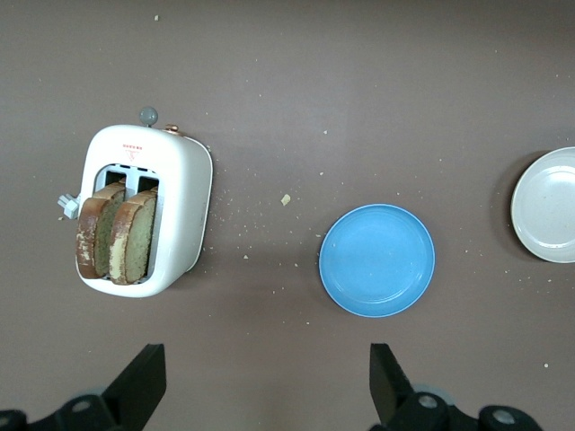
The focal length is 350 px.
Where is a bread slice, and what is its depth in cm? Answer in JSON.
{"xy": [101, 206], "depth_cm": 38.7}
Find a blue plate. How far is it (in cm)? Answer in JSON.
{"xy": [375, 255], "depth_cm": 60.9}
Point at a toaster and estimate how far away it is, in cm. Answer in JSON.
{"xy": [164, 161], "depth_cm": 43.1}
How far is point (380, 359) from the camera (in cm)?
13.2
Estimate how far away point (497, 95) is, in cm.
58.3
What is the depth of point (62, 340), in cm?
62.5
